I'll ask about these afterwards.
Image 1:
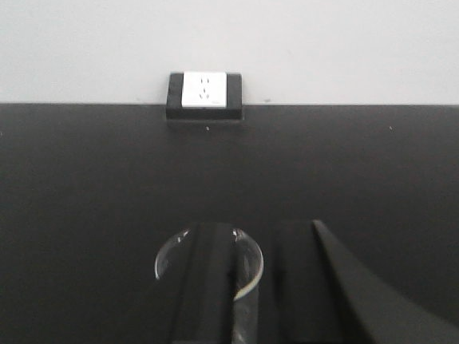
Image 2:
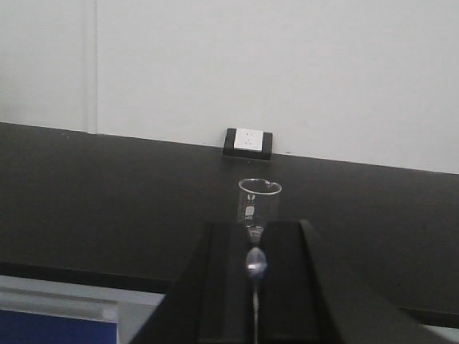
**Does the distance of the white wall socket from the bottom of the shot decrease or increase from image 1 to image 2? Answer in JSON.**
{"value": "decrease"}

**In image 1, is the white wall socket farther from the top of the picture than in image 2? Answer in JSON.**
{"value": "no"}

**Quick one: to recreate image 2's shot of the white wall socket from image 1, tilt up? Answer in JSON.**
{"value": "yes"}

